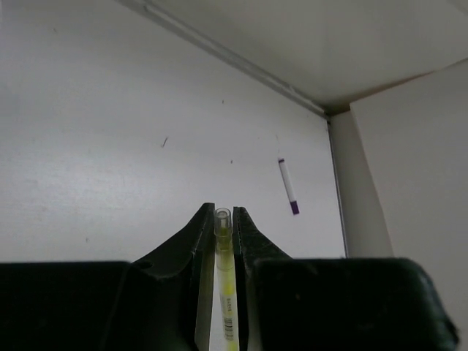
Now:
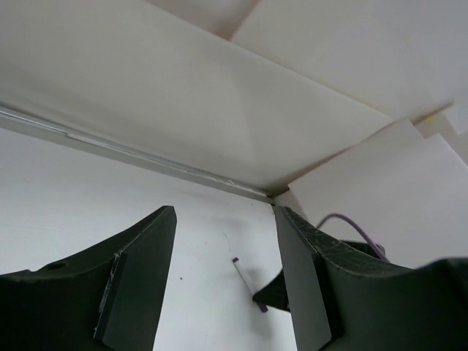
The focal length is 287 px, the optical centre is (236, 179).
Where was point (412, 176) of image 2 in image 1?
out of view
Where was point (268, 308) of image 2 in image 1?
[299, 210]
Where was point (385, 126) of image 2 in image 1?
out of view
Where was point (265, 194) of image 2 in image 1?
[322, 110]
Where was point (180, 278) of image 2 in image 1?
[231, 162]
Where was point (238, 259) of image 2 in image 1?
[284, 161]
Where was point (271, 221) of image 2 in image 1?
[324, 137]
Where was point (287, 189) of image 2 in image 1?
[347, 110]
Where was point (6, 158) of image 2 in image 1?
[97, 19]
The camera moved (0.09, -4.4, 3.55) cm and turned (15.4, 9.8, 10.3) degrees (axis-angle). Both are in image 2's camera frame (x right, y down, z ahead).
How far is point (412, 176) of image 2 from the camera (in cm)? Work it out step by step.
Match in image 1: out of view, so can't triangulate
Depth ≈ 71.5 cm
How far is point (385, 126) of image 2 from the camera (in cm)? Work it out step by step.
Match in image 1: out of view, so can't triangulate
Depth ≈ 75.6 cm
